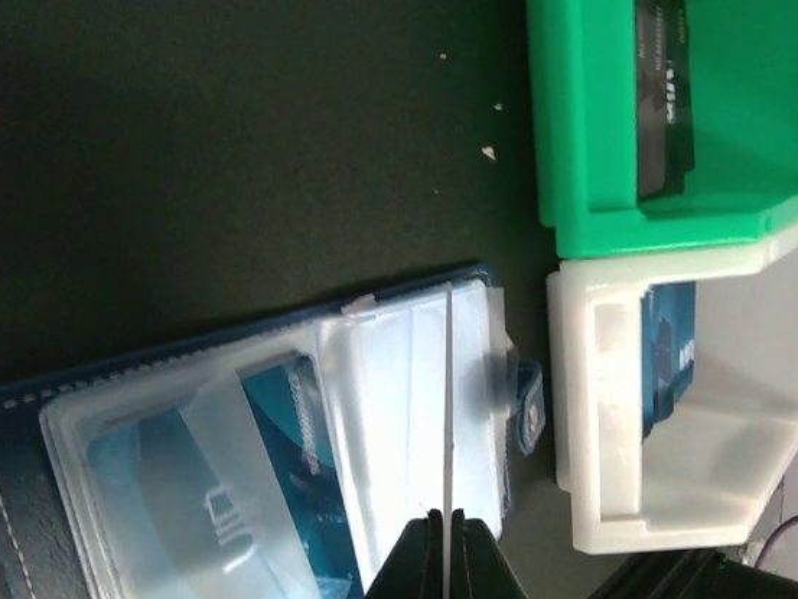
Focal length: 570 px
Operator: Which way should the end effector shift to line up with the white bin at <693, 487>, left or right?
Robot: right
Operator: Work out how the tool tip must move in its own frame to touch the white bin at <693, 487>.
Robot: 0.110 m right, 0.094 m down, 0.133 m forward
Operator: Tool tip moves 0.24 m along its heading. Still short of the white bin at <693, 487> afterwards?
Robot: No
